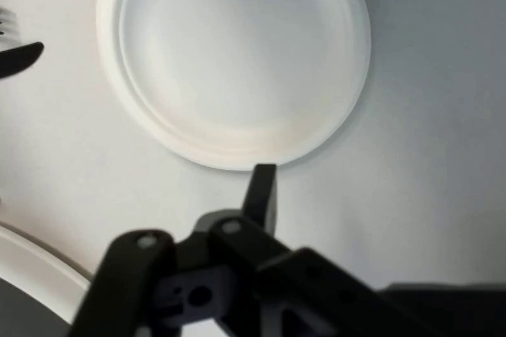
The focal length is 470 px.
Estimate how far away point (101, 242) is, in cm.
32.4
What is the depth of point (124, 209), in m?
0.314
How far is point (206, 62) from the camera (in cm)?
27.4
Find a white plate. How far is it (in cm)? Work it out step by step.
Pixel: (235, 23)
Opposite edges: (98, 36), (369, 36)
Apparent size = 369 - 98 = 271 px
Physical size ~ 15.1 cm
Depth = focal length * physical size / apparent size = 470 * 15.1 / 271 = 26.2 cm
